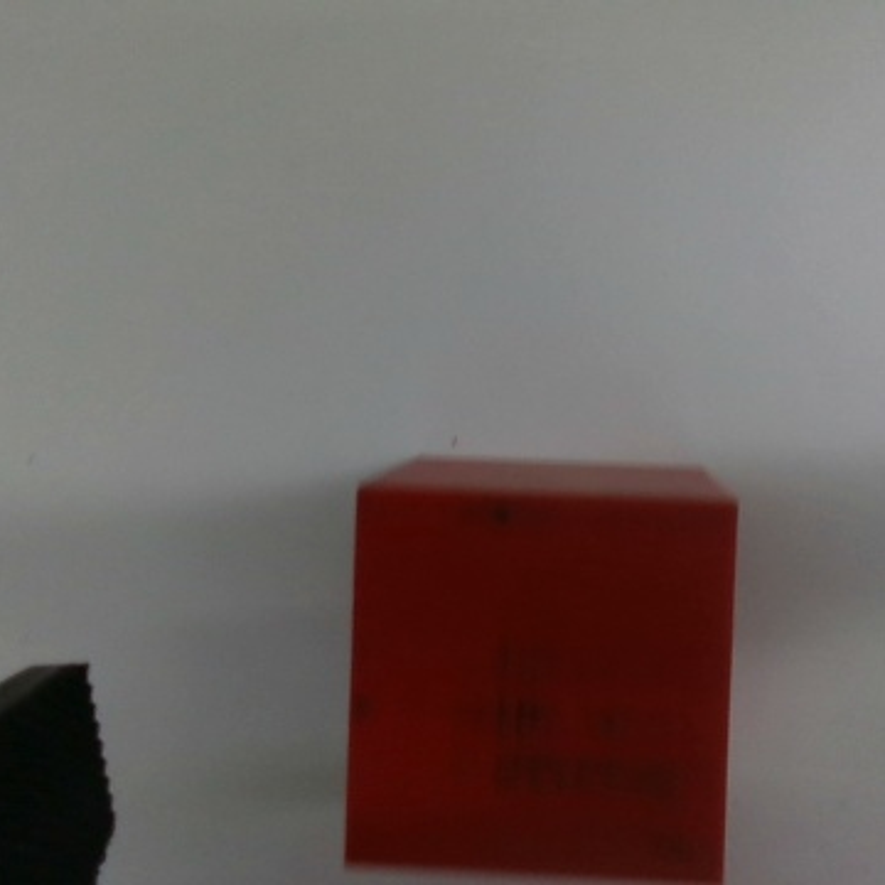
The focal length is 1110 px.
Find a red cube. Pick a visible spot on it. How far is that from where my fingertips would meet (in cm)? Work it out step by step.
Where the fingertips would meet: at (583, 736), depth ≈ 11.9 cm
Red cube: at (546, 603), depth ≈ 15.3 cm
Forward = object depth − fingertip depth = 15.3 − 11.9 = 3.4 cm
Right of the fingertips ≈ -0.3 cm
Down from the fingertips ≈ -0.9 cm
Straight-line distance = √(forward² + right² + down²) = √(3.4² + (-0.3)² + (-0.9)²) = 3.5 cm
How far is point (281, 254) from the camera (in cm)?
20.1
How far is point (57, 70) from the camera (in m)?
0.203
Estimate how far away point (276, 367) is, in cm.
20.3
